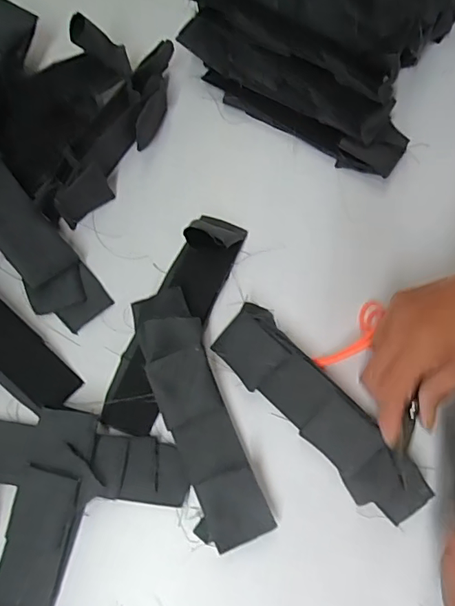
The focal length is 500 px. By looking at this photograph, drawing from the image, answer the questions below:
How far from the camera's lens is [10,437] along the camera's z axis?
39.5cm

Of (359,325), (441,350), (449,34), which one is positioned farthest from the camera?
(449,34)

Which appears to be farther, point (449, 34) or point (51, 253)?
point (449, 34)

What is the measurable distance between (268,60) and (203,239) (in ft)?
0.597

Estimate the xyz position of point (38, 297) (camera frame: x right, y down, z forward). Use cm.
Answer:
(-15.8, -0.4, 42.5)

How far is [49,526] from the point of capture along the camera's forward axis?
0.364 metres

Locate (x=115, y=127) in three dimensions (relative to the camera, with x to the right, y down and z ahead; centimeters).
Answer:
(-9.6, -15.2, 44.1)

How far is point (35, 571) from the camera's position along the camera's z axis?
36.1 centimetres

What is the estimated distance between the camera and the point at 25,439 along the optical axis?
38.7 cm

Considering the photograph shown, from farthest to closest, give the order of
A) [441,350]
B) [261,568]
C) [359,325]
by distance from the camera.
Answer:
[359,325]
[261,568]
[441,350]

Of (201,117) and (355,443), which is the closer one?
(355,443)

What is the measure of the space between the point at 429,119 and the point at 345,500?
35.2 centimetres

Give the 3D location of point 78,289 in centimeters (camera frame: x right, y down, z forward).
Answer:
(-12.7, -1.1, 43.3)

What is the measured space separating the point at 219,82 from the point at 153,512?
1.269ft

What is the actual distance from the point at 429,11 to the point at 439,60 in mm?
63

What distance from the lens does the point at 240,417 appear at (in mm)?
396

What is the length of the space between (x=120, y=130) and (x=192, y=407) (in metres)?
0.249

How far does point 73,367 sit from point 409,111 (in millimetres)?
384

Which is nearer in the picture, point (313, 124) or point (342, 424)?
point (342, 424)

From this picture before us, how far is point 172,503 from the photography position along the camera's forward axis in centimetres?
37.6

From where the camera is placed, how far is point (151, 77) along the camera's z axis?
1.484 feet

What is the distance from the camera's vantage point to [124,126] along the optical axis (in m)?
0.447

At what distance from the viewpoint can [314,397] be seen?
381 millimetres
